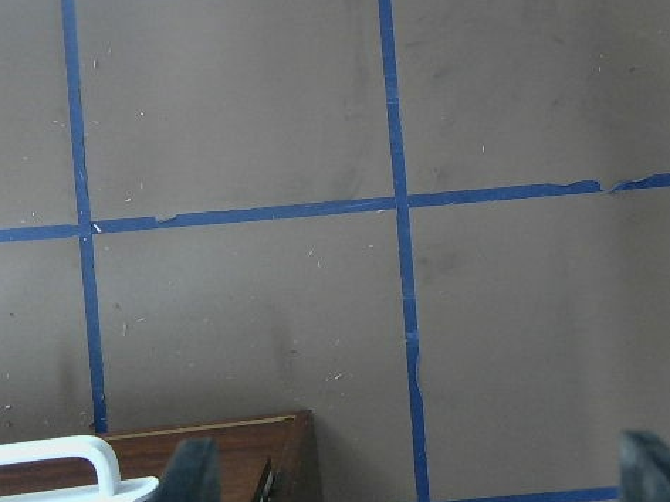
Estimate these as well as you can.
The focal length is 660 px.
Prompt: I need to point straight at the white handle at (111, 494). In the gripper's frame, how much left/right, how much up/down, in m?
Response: left 0.160 m, down 0.126 m

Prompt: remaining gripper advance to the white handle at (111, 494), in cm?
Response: 20.4 cm

